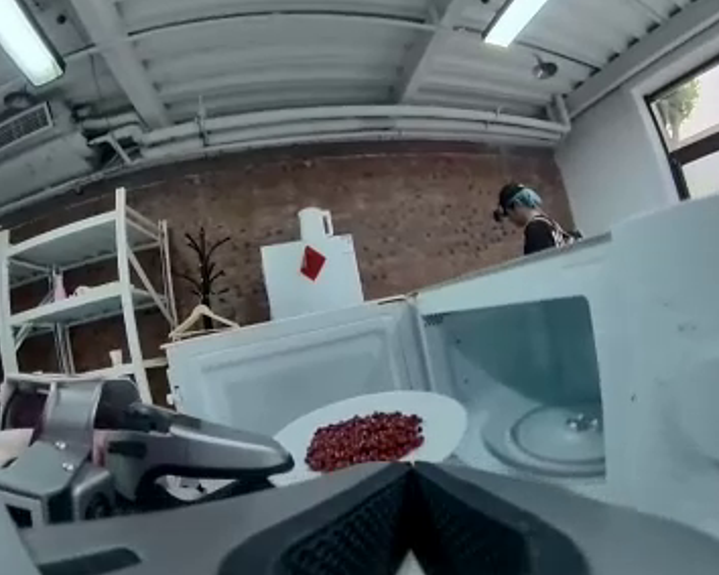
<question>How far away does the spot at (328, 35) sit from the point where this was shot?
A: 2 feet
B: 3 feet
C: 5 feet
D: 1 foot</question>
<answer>C: 5 feet</answer>
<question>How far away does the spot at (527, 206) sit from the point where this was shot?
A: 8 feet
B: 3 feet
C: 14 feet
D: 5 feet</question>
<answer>D: 5 feet</answer>
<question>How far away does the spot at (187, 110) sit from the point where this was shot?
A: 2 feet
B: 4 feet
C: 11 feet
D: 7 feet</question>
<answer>D: 7 feet</answer>
